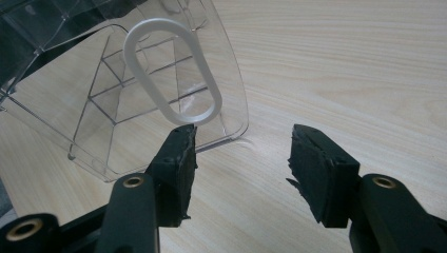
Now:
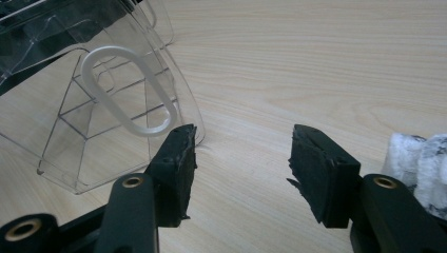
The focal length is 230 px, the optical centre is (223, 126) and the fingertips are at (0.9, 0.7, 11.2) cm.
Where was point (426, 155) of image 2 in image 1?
out of view
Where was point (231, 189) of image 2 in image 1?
[271, 186]
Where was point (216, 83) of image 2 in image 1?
[256, 71]
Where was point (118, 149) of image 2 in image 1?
[149, 136]
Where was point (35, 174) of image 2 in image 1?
[65, 159]
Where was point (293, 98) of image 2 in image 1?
[348, 91]
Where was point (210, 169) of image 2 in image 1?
[251, 165]
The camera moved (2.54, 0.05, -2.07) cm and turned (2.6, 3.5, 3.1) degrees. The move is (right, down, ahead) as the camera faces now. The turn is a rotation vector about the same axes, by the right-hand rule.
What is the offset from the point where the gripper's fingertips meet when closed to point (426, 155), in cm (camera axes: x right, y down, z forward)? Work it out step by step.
Same point in image 1: out of view, so can't triangulate
Depth ≈ 9.3 cm
Right of the camera = (x - centre x) * depth / focal length = (426 - 223) * 9.3 / 230 = 8.2 cm
Down from the camera = (y - centre y) * depth / focal length = (155 - 126) * 9.3 / 230 = 1.2 cm
Offset = (right, down, depth) - fingertips = (8.2, 1.2, 9.3) - (0.9, 0.7, 11.2) = (7.3, 0.5, -1.9) cm
If I closed now, would that point be between the fingertips? no
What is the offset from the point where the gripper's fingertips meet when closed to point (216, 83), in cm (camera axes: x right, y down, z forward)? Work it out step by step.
Same point in image 1: (256, 71)
Lens distortion: small
Corrected for the turn = (256, 71) rotated by (-2.6, -3.5, -3.1) degrees = (239, 81)
Shift in x = 239 - 216 = 23 px
Pixels from centre = 239 - 223 = 16 px
Depth = (focal length * move right - pixels from centre * move ahead) / shift = (230 * 2.54 - 16 * (-2.07)) / 23 = (584.2 - (-33.12)) / 23 = 617.32 / 23 = 26.8 cm
Right of the camera = (x - centre x) * depth / focal length = (216 - 223) * 26.8 / 230 = -0.8 cm
Down from the camera = (y - centre y) * depth / focal length = (83 - 126) * 26.8 / 230 = -5.0 cm
Offset = (right, down, depth) - fingertips = (-0.8, -5.0, 26.8) - (0.9, 0.7, 11.2) = (-1.7, -5.7, 15.6) cm
If I closed now, would that point be between the fingertips? no
